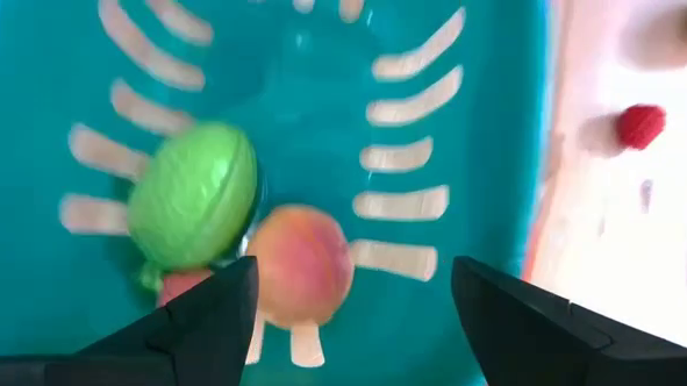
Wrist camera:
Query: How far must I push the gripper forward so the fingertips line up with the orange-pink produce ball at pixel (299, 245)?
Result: Estimated 5.4 centimetres.
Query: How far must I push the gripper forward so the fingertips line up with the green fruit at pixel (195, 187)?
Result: Estimated 5.0 centimetres.
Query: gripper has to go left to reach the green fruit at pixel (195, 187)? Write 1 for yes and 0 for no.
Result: 1
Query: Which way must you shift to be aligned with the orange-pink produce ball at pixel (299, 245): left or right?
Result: Confirmed: left.
